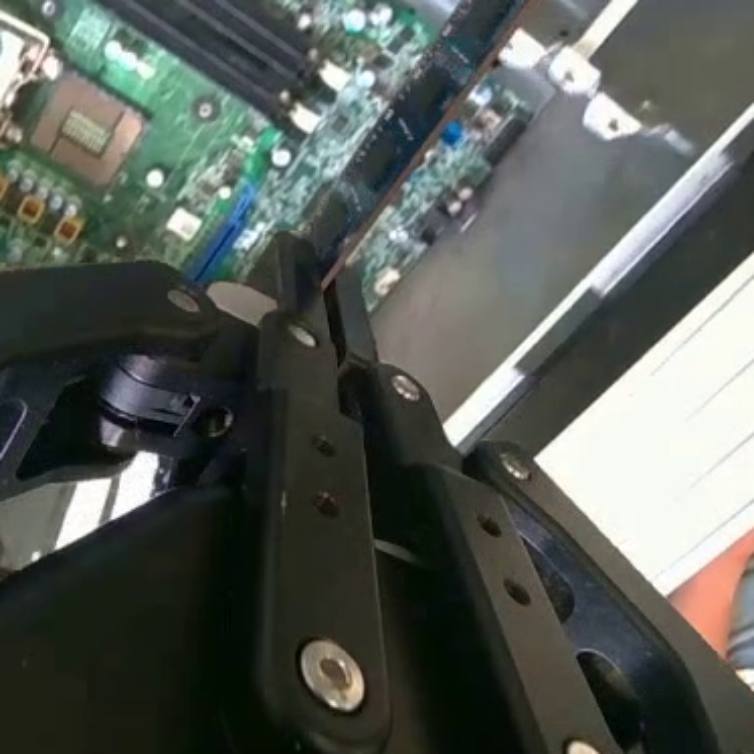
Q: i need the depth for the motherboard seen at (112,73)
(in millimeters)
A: 339
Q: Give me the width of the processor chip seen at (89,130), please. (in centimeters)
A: 3.9
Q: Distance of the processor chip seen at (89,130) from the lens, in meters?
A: 0.350
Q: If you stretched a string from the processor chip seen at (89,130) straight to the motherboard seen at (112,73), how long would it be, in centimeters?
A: 2.7
